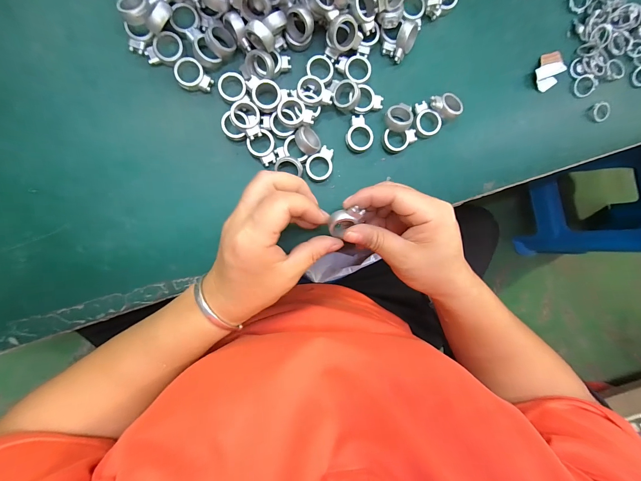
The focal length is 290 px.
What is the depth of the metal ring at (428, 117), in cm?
28.8
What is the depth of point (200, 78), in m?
0.259
